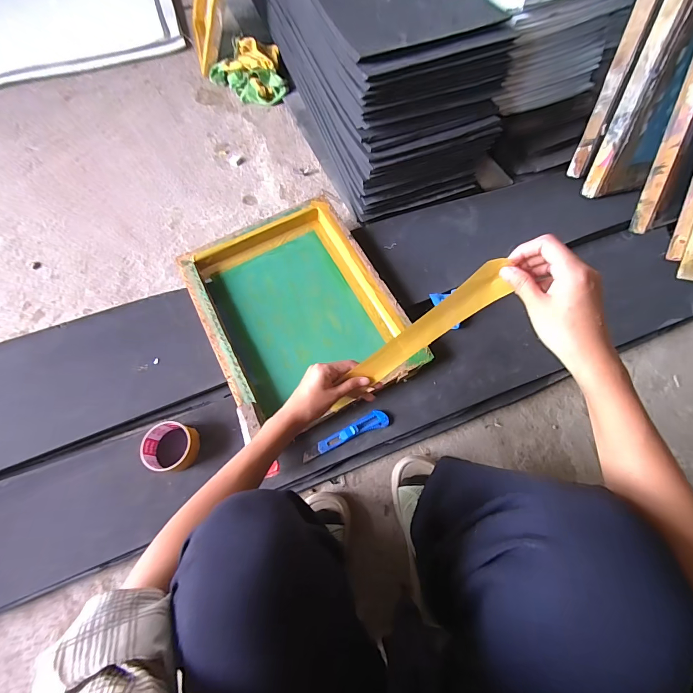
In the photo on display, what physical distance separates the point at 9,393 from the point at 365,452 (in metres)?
0.704

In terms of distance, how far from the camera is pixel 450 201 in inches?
33.18

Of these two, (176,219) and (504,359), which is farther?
(176,219)

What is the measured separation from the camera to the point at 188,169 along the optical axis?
3.268 feet

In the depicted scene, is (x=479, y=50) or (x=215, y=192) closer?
(x=479, y=50)

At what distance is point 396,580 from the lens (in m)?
0.556

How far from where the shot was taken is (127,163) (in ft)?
3.292

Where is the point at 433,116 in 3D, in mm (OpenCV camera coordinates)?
(166, -440, 649)

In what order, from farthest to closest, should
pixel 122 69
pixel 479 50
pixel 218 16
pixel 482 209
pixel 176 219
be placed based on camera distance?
1. pixel 122 69
2. pixel 218 16
3. pixel 176 219
4. pixel 482 209
5. pixel 479 50

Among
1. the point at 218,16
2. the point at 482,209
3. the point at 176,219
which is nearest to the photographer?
the point at 482,209

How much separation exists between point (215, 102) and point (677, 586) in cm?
148.7

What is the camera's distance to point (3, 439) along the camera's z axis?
2.114ft

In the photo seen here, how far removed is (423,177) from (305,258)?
31.3 cm

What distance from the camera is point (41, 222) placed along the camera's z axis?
929mm

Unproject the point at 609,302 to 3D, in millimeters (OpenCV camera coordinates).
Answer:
(555, -92, 715)

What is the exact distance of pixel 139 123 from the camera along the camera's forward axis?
3.551 feet

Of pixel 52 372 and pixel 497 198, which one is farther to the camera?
pixel 497 198

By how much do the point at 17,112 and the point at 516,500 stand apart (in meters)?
1.790

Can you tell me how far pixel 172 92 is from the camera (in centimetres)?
115.3

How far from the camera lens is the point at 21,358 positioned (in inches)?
27.05

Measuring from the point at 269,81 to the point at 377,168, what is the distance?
2.316 ft

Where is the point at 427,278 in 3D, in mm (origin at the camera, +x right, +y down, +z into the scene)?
(178, -149, 741)

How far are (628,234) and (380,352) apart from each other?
78.9 cm
